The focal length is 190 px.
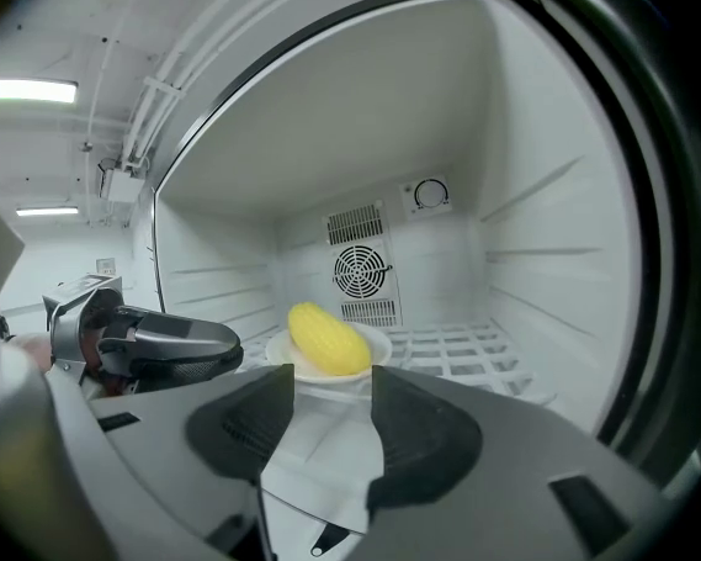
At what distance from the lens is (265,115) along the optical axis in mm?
109

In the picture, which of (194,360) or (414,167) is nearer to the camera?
(194,360)

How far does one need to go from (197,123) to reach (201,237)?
160 millimetres

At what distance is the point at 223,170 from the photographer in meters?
0.162

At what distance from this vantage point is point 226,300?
24.8 centimetres

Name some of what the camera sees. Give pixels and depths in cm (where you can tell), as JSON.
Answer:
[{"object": "small white plate", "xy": [281, 350]}, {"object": "round fan grille", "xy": [361, 269], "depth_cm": 28.7}, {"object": "fridge", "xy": [349, 143], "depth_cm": 16.9}, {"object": "corn", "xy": [327, 338]}, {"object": "white wire shelf", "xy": [460, 350]}]

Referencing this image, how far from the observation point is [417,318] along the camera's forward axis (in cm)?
27.0

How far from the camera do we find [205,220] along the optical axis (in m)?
0.220

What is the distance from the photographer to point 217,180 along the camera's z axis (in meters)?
0.176

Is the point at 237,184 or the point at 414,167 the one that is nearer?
the point at 237,184

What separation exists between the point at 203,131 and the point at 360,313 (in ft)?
0.995

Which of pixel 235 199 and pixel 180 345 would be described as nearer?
pixel 180 345

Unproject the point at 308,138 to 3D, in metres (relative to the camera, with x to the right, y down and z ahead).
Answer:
(-0.038, -0.139, 0.151)

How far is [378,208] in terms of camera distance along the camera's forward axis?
0.267 m

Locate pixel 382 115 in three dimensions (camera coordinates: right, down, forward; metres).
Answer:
(0.032, -0.147, 0.132)

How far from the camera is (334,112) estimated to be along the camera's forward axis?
0.405ft

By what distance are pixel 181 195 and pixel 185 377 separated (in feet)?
0.729

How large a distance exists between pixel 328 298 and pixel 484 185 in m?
0.273
